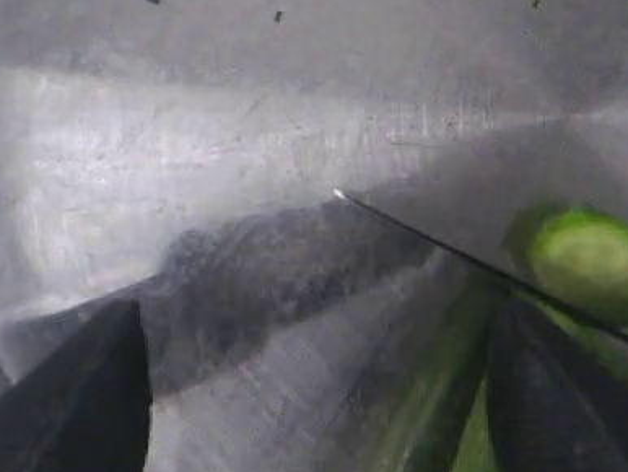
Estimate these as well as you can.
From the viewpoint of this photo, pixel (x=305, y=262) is 14.2 centimeters away.
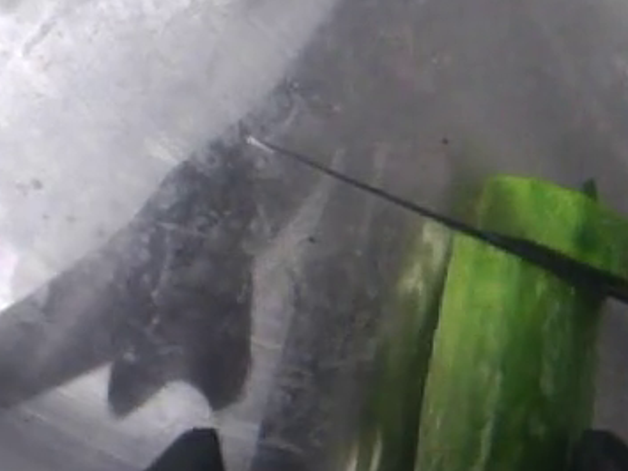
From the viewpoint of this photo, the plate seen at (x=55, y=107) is 12.2 centimeters away.
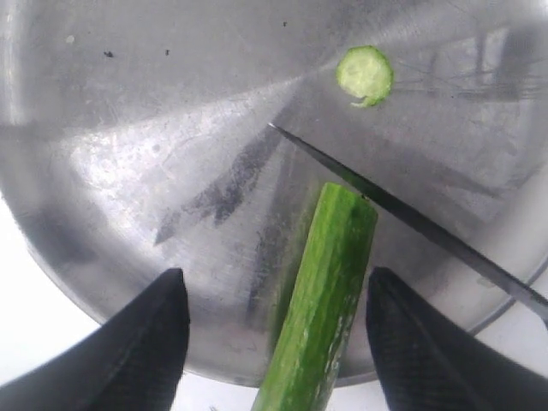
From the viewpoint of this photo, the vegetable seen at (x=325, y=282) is 13.6 centimeters away.
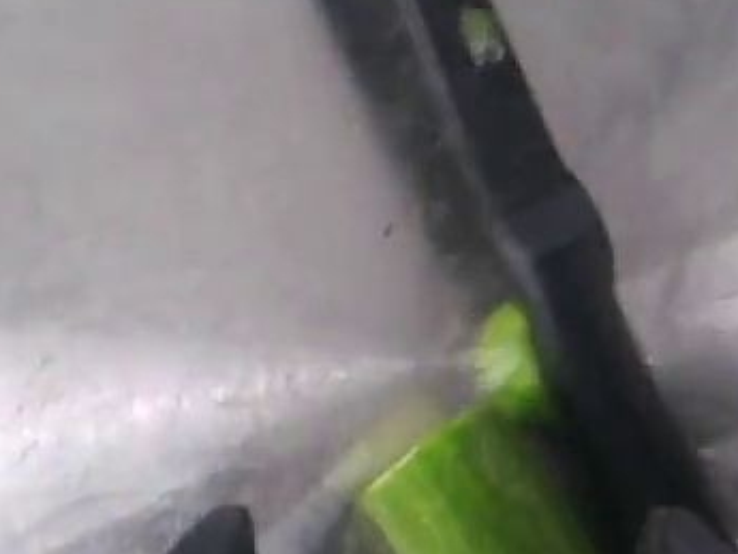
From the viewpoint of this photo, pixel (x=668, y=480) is 16.4 centimeters away.
